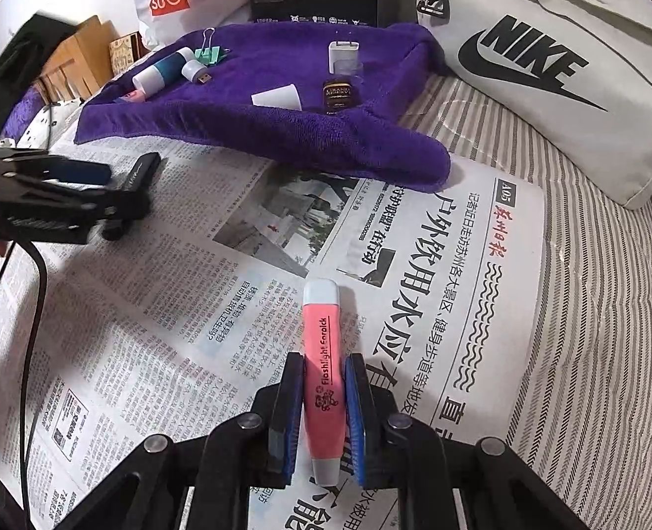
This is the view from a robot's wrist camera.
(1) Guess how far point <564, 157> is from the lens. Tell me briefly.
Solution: Point <564, 157> lies at roughly 8 in from the camera.
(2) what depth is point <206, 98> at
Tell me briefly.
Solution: In camera coordinates, point <206, 98> has a depth of 10 in.
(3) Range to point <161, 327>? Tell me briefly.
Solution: Point <161, 327> has a depth from the camera of 5 in.
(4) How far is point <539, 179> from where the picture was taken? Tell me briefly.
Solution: The scene depth at point <539, 179> is 7 in.
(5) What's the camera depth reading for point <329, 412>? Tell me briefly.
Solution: The range from the camera to point <329, 412> is 4 in.
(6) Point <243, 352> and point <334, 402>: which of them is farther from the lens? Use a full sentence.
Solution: Of point <243, 352> and point <334, 402>, the camera is farther from point <243, 352>.
